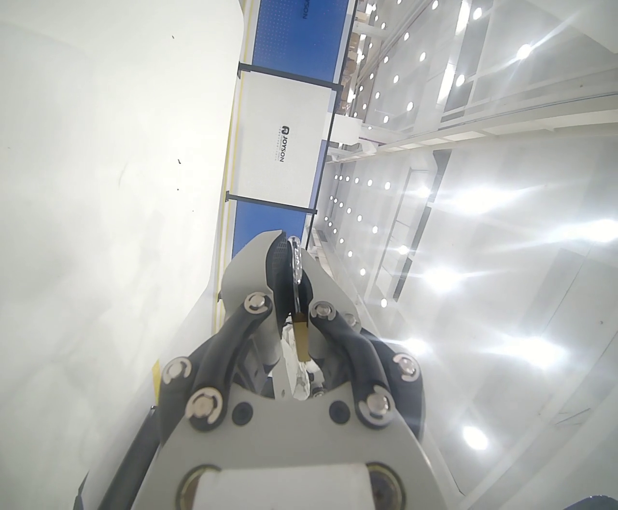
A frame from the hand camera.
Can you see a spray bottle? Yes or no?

no

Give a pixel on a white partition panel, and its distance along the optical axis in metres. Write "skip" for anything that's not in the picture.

(x=284, y=144), 2.73 meters

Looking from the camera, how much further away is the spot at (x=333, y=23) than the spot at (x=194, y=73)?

About 1.96 meters further away.

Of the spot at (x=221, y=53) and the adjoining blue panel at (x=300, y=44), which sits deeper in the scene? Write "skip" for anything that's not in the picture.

Probably the adjoining blue panel at (x=300, y=44).

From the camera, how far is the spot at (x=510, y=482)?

It's roughly 2.89 meters from the lens.

